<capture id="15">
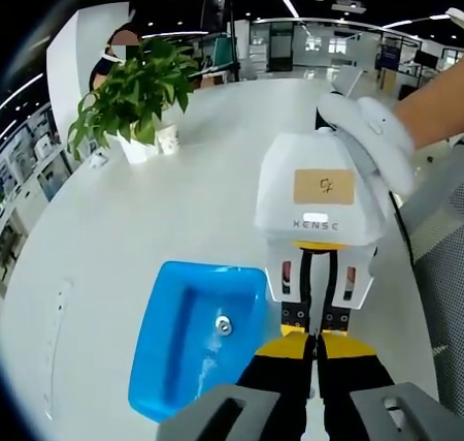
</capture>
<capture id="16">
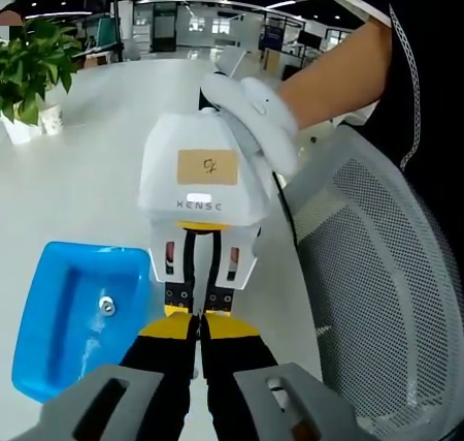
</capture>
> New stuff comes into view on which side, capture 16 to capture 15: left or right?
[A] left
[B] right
A
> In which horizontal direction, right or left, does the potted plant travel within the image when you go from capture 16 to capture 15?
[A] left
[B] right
B
